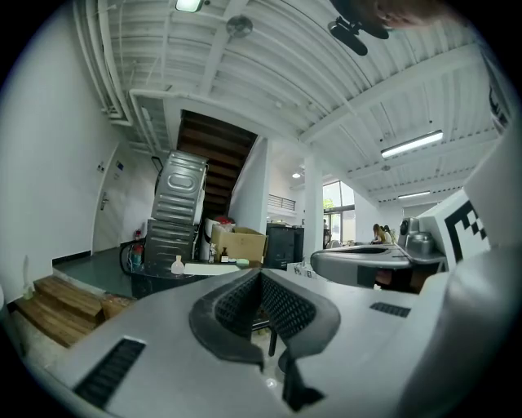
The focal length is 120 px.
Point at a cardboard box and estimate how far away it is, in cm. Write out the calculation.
Location: (243, 242)
Endpoints: (214, 243), (265, 243)
Size in pixels = 265 - 214 = 51 px
True size ≈ 53.4 cm
Depth = focal length × true size / size in pixels = 120 × 53.4 / 51 = 125.6 cm
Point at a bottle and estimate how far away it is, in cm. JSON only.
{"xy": [176, 269], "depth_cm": 60.2}
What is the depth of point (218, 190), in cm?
270.2
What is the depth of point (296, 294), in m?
0.06
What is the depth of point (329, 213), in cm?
626.9
